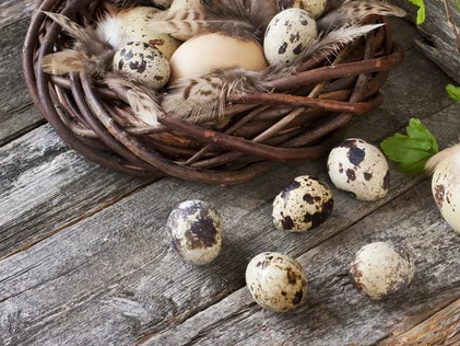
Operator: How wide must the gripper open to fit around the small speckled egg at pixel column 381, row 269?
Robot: 28 mm
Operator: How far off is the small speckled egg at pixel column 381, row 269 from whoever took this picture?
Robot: 641 mm
